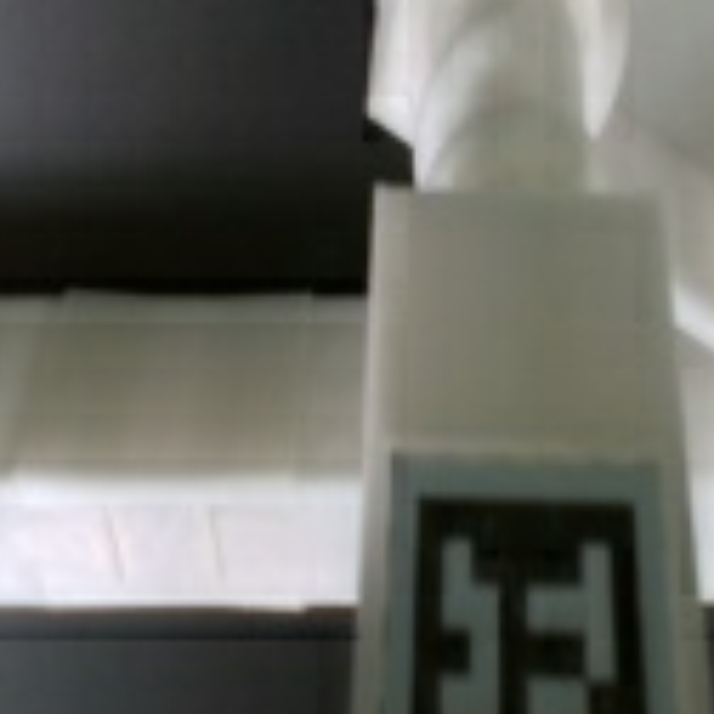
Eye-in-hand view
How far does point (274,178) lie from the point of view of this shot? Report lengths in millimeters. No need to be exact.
182
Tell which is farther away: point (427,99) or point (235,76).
point (235,76)
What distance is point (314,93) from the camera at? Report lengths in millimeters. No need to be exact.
173
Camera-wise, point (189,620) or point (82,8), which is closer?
point (82,8)
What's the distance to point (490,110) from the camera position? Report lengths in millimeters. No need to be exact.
96
